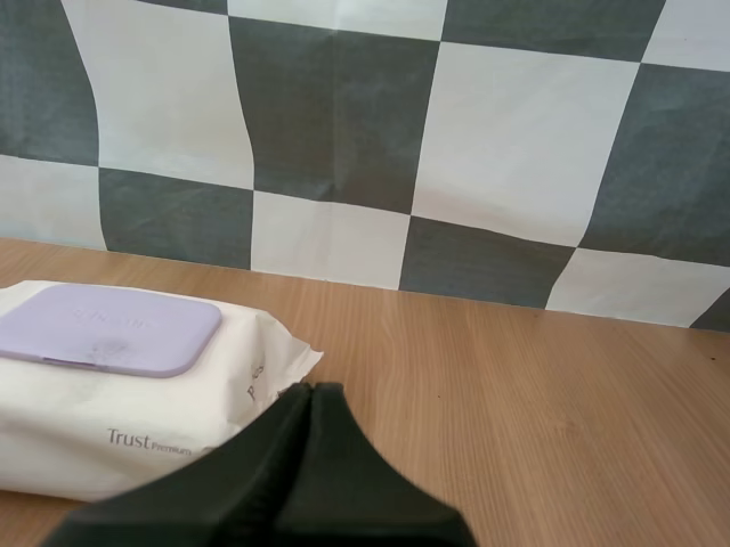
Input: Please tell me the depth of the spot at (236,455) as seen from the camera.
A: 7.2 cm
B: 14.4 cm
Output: A
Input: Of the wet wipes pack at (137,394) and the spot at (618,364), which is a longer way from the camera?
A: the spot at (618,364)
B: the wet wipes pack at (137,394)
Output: A
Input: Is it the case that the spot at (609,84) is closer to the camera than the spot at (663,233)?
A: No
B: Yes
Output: B
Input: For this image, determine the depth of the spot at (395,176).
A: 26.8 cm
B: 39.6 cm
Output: B
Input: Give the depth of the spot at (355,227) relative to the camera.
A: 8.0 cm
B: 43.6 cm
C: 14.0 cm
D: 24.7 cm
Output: B
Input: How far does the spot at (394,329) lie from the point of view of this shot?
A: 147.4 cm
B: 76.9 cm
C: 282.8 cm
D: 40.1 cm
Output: D
